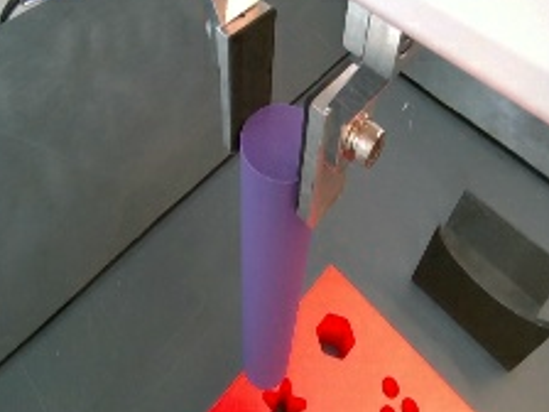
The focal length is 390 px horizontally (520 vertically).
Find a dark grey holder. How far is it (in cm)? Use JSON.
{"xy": [488, 270], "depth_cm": 43.5}
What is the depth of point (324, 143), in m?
0.13
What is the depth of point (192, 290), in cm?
42.2
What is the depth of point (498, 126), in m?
0.53
